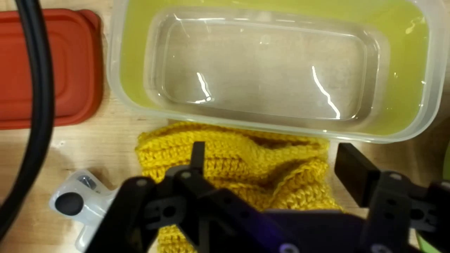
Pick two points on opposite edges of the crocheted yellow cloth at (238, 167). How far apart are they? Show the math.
Real size ≈ 16.4 cm
Edge pixels: (137, 155), (324, 178)
Size in the image = √((324 - 137)² + (178 - 155)²) = 188 px
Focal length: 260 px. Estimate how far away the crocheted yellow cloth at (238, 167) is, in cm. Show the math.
Distance = focal length × real size / size in the image = 260 × 16.4 / 188 = 22.7 cm
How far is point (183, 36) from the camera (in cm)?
25.9
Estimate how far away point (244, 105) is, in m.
0.257
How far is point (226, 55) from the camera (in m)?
0.257
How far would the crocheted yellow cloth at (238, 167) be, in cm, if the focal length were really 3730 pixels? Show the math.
Distance = focal length × real size / size in the image = 3730 × 16.4 / 188 = 325.4 cm
